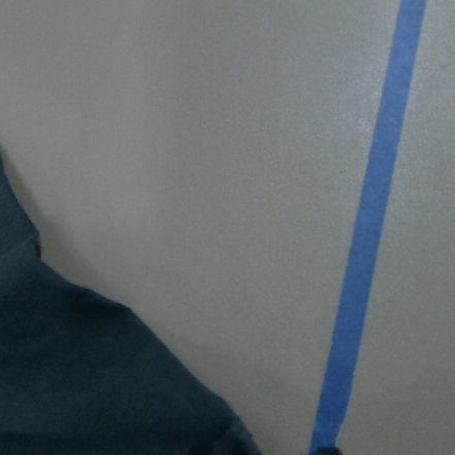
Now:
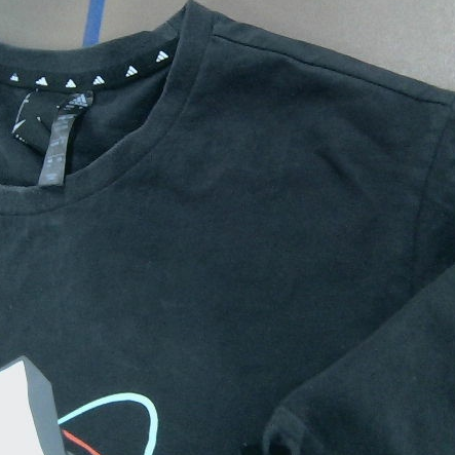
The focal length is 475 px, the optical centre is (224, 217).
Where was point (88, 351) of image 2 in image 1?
out of view
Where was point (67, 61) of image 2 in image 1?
out of view
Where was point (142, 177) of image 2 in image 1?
out of view
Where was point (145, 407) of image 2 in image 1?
out of view
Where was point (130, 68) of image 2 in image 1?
out of view
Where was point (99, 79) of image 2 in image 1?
out of view
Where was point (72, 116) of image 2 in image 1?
out of view
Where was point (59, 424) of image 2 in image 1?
out of view
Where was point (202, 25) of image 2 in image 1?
out of view
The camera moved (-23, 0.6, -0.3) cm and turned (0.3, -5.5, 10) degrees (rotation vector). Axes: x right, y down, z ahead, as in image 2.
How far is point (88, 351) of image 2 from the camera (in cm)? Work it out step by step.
Match in image 1: out of view, so can't triangulate
Depth ≈ 24.1 cm
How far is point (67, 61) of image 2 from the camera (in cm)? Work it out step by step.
Match in image 1: out of view, so can't triangulate
Depth ≈ 27.6 cm
